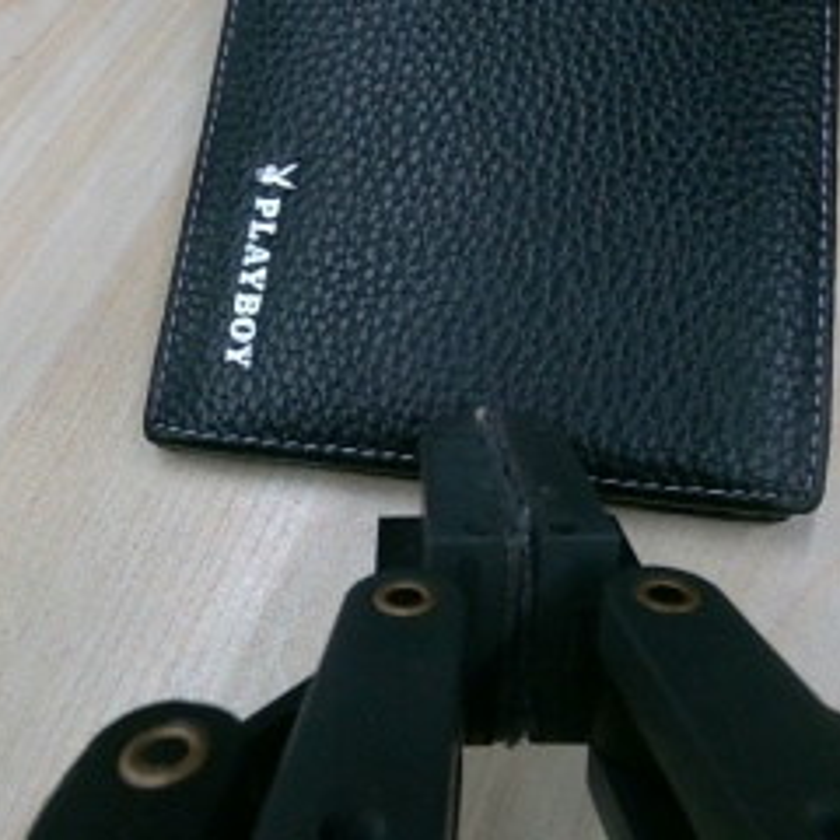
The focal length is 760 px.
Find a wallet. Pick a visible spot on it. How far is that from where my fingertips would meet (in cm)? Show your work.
Where the fingertips would meet: at (492, 470), depth: about 11.4 cm
Wallet: at (505, 225), depth: about 11.9 cm
Ahead = object depth - fingertip depth = 11.9 - 11.4 = 0.5 cm
Right of the fingertips: about 0.3 cm
Down from the fingertips: about -3.8 cm
Straight-line distance = sqrt(ahead^2 + right^2 + down^2) = sqrt(0.5^2 + 0.3^2 + (-3.8)^2) = 3.8 cm
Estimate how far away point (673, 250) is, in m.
0.116
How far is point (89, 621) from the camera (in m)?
0.112
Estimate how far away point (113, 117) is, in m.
0.145
